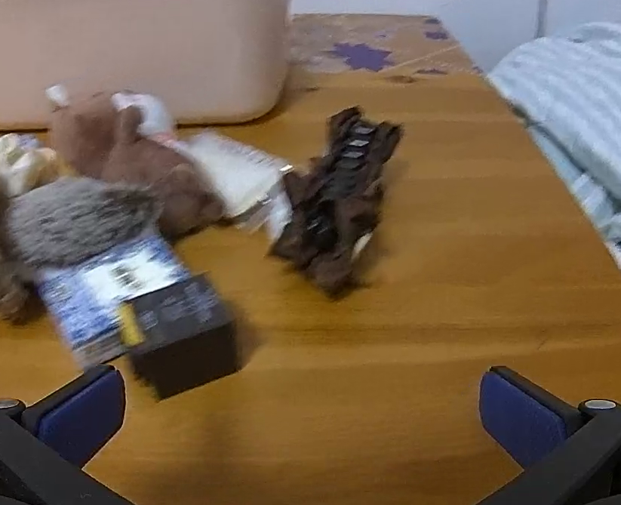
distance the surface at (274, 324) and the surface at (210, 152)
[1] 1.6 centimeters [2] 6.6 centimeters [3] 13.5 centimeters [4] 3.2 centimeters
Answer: [3]
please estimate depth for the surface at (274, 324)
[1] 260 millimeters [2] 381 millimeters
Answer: [1]
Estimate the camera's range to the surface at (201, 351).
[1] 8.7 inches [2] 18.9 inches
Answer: [1]
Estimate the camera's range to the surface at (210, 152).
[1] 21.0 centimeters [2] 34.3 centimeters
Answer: [2]
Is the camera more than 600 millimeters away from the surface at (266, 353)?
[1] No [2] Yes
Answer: [1]
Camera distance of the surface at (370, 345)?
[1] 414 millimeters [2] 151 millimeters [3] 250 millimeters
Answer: [3]
